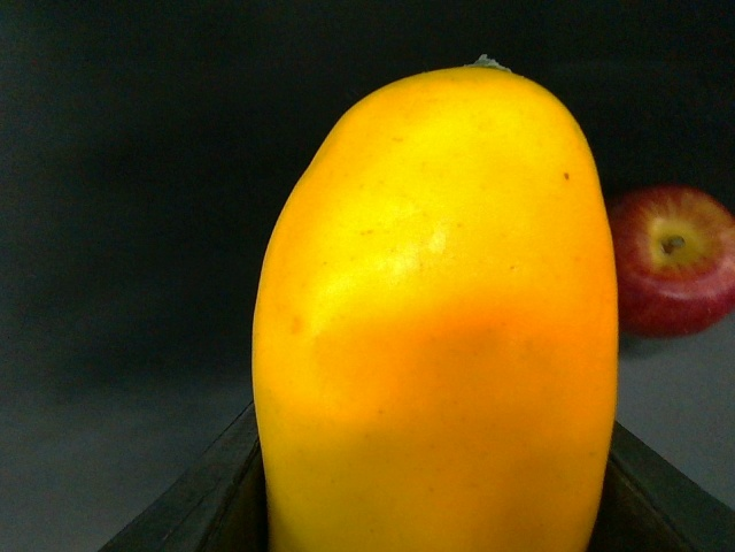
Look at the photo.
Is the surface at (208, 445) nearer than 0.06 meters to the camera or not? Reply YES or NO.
NO.
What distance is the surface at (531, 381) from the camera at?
Approx. 0.061 meters.
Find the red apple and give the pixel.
(672, 259)
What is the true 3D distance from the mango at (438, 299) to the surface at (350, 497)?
Approx. 0.029 meters.
